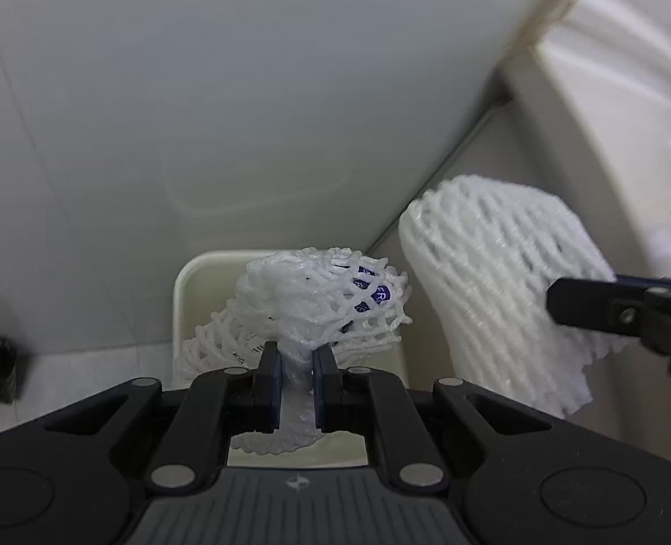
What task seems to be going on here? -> A gripper seems to be putting white foam netting into a bin.
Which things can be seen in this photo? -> Foam nets, a cream bin, black grippers
I need the actual distance from the spot at column 369, row 389 to the cream bin @ column 210, row 278, not the on-screen one. Answer in millimetres. -> 343
Say the depth of the spot at column 138, row 213. Answer in millimetres. -> 315
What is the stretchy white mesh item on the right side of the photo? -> A foam net sleeve
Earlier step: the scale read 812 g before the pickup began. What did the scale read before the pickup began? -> 812 g
